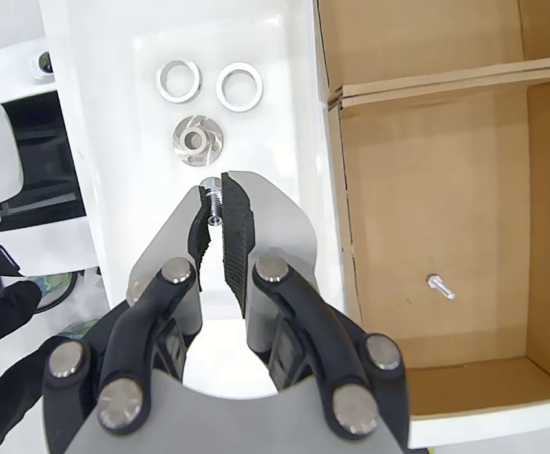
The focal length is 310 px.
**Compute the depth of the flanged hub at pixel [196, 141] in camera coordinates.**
32.2 centimeters.

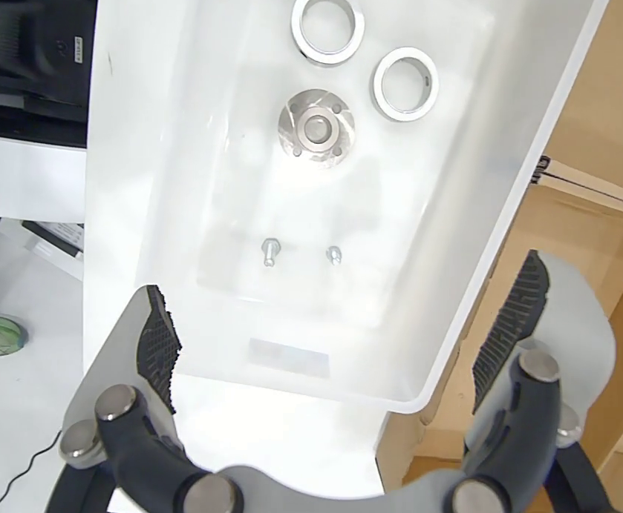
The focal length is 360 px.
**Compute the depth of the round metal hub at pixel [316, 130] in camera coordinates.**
25.4 centimeters.

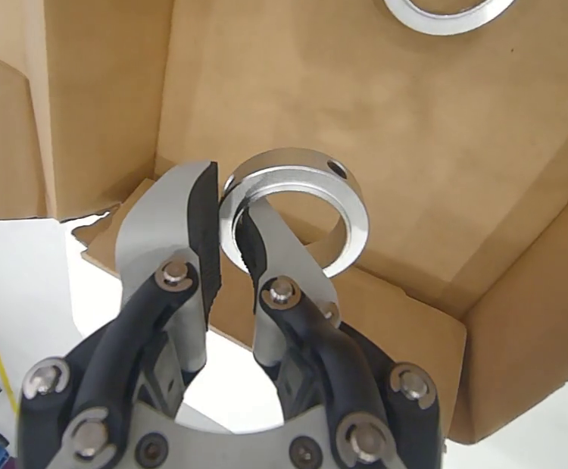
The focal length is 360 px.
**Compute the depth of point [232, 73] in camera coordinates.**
17.3 centimeters.

